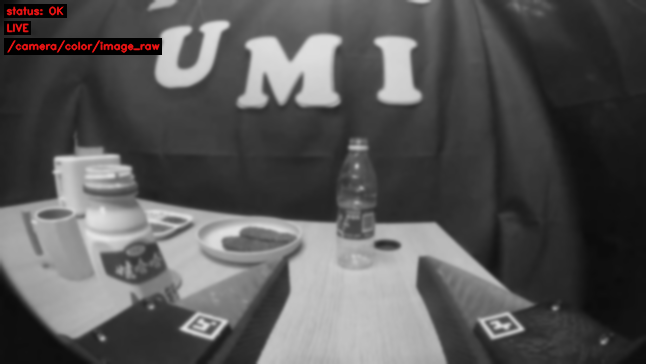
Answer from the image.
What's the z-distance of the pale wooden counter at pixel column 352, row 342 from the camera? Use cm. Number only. 21.7
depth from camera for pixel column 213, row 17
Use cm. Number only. 76.1
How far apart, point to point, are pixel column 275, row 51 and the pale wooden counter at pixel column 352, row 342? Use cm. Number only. 89.0
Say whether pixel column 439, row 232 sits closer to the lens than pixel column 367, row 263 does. no
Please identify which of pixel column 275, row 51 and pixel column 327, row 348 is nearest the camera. pixel column 327, row 348
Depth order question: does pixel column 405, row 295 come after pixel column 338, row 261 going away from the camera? no
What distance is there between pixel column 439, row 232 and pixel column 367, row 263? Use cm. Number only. 23.6
